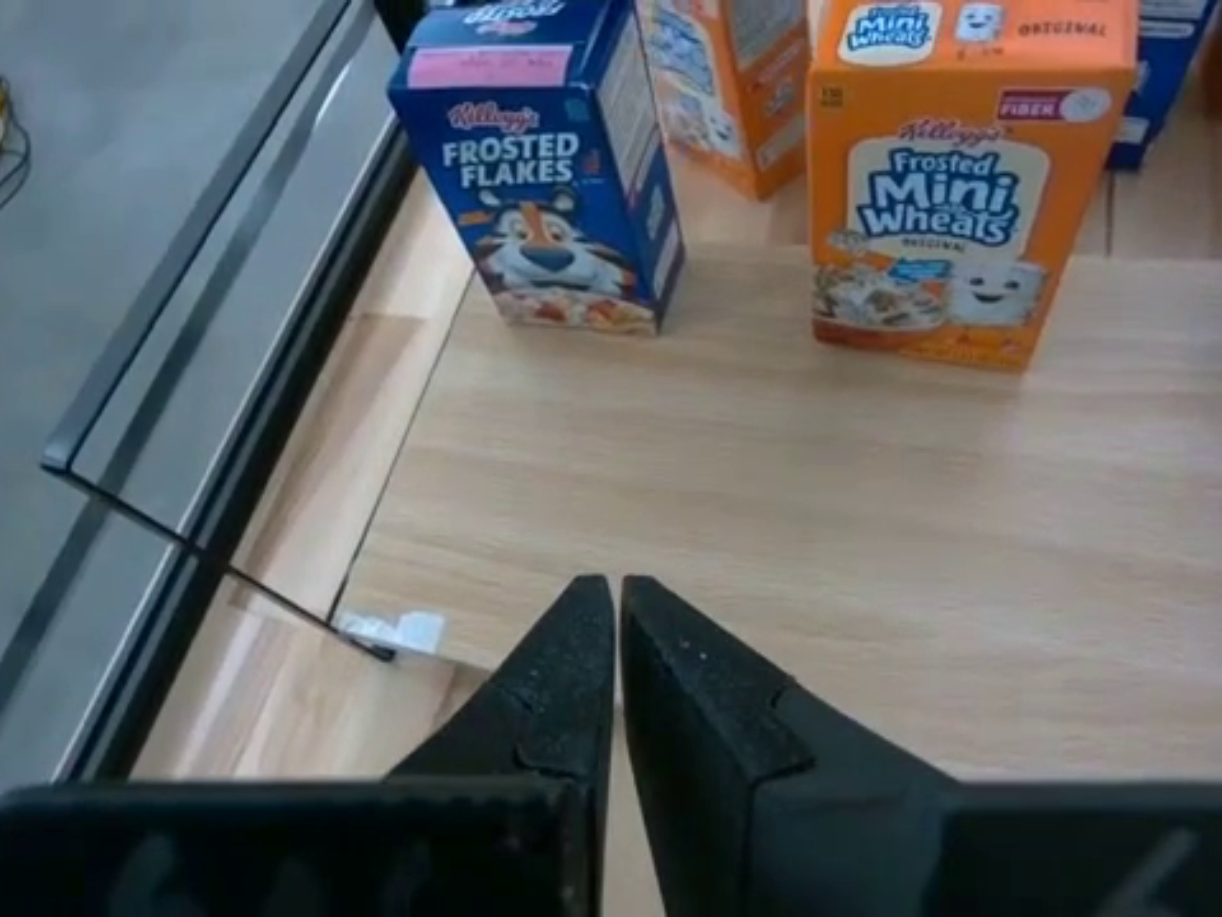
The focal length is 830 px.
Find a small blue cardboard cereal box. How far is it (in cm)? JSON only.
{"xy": [523, 105], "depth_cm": 25.0}
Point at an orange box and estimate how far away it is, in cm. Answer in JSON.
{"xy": [971, 90], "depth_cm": 19.9}
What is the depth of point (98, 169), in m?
2.24
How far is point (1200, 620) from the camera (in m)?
0.23
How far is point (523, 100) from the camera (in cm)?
24.9
